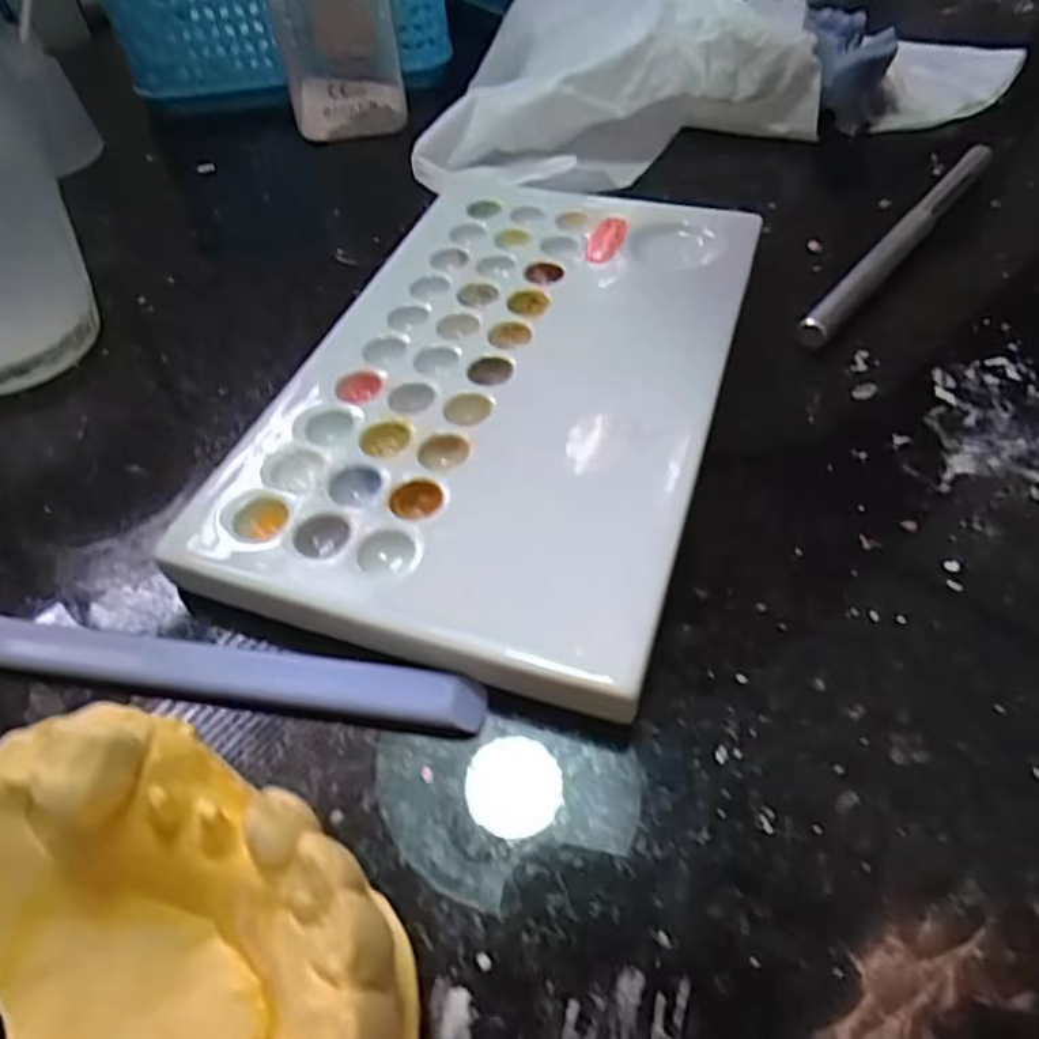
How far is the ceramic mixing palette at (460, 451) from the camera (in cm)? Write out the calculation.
Opposite edges: (517, 184), (391, 657)
Real size ≈ 11.4 cm
Size in the image = √((517 - 391)² + (657 - 184)²) = 489 px
Focal length ≈ 760 px
Depth = focal length × real size / size in the image = 760 × 11.4 / 489 = 17.7 cm
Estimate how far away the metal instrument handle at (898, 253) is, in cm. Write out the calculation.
Opposite edges: (992, 150), (802, 343)
Real size ≈ 7.6 cm
Size in the image = √((992 - 802)² + (343 - 150)²) = 271 px
Depth = focal length × real size / size in the image = 760 × 7.6 / 271 = 21.3 cm
